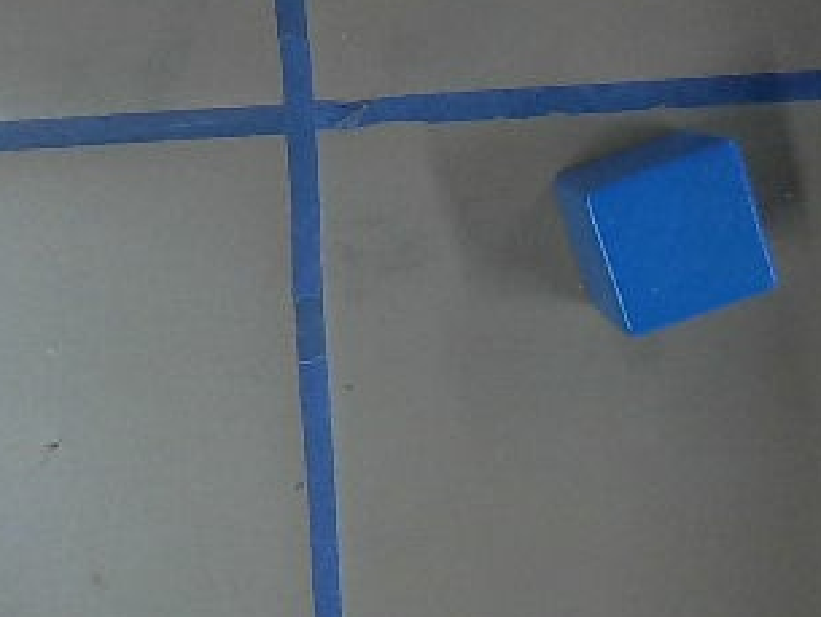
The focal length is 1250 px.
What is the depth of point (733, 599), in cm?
46.0
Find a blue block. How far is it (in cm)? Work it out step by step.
Pixel: (663, 227)
Edge pixels: (639, 148), (695, 314)
Apparent size = √((695 - 639)² + (314 - 148)²) = 175 px
Real size ≈ 5.5 cm
Depth = focal length × real size / apparent size = 1250 × 5.5 / 175 = 39.3 cm
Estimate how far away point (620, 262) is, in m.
0.380
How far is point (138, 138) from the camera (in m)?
0.421
